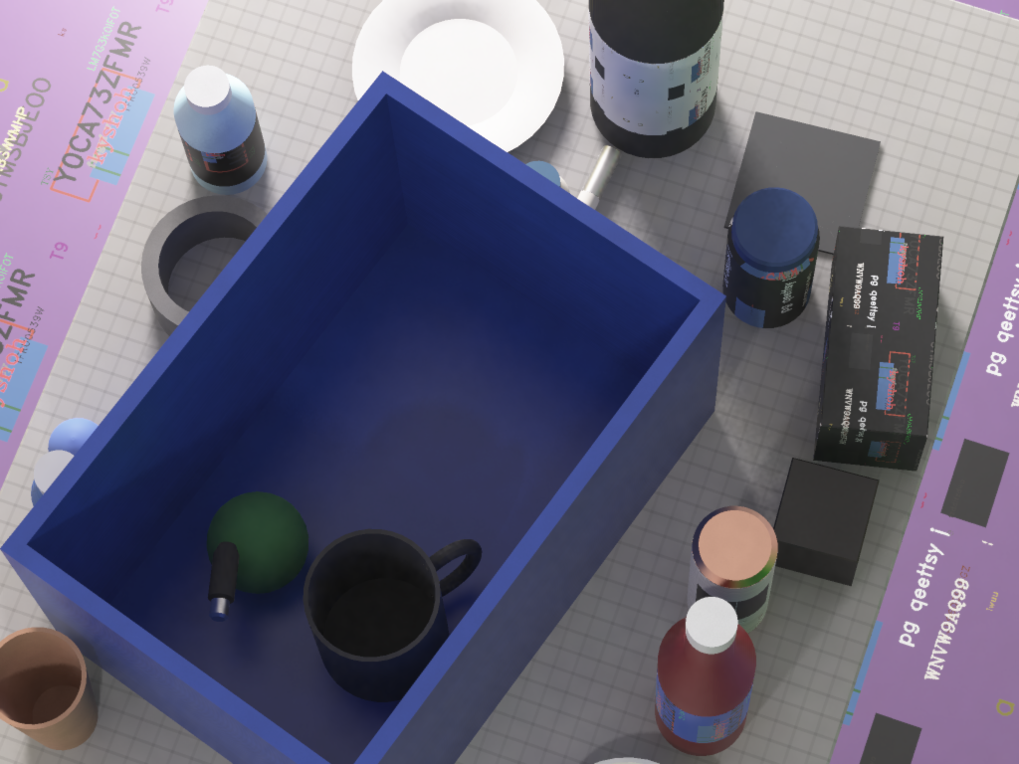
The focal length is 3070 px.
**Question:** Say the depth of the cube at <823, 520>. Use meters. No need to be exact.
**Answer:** 2.0

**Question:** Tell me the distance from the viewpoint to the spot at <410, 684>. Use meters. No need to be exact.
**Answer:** 2.0

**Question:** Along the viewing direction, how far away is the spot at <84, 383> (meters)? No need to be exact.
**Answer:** 2.1

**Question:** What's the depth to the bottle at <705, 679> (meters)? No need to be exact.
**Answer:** 1.8

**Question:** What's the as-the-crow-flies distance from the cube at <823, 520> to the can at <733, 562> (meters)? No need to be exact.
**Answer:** 0.1

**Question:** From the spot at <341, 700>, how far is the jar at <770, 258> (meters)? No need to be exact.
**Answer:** 0.4

